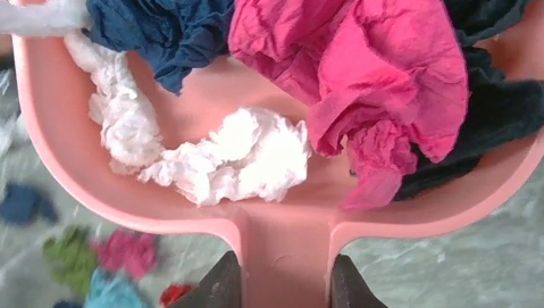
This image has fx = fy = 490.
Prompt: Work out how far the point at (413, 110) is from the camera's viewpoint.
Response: Roughly 4.4 in

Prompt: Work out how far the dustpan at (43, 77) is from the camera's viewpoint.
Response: Roughly 5.4 in

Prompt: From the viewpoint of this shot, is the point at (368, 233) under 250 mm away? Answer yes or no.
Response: Yes

